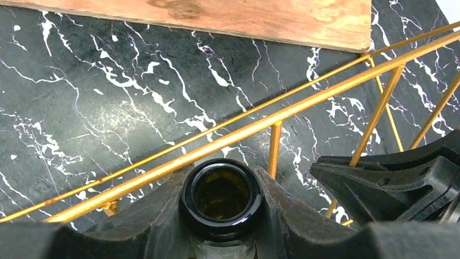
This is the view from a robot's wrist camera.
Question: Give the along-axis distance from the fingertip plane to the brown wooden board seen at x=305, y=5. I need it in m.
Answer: 0.277

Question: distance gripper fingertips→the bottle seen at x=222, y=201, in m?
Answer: 0.020

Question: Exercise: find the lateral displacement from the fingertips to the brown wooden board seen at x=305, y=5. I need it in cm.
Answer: right: 10.0

